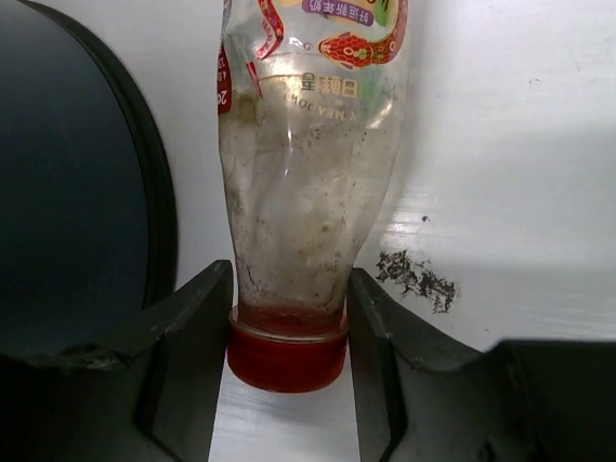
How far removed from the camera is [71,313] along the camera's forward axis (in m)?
0.138

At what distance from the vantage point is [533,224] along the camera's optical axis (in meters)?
0.138

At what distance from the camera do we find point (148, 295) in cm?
17.2

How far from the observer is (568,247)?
136 mm

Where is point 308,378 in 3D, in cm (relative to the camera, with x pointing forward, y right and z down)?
(12.8, 0.0, 4.4)

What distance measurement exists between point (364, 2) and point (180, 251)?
0.390 ft

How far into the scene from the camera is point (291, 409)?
166 millimetres

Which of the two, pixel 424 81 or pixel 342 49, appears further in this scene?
pixel 424 81

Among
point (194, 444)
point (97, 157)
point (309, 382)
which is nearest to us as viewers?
point (194, 444)

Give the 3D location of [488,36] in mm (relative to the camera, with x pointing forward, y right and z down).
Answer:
(141, 61, -65)

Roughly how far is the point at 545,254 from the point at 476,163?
0.037 meters

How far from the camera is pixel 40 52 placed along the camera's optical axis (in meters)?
0.146

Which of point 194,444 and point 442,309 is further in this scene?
point 442,309

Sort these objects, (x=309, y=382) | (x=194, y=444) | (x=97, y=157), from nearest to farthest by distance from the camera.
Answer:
(x=194, y=444) < (x=309, y=382) < (x=97, y=157)

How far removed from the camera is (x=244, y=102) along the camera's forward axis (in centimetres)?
11.5

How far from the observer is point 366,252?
15.5 centimetres

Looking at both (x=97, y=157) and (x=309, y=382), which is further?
(x=97, y=157)

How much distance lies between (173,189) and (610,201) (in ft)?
0.520

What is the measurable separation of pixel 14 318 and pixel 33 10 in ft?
0.423

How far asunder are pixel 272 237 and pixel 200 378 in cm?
4.2

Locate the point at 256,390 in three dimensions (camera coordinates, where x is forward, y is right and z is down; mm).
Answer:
(170, -21, 64)

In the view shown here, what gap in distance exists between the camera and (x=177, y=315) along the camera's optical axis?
0.095 m

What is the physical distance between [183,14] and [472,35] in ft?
0.379
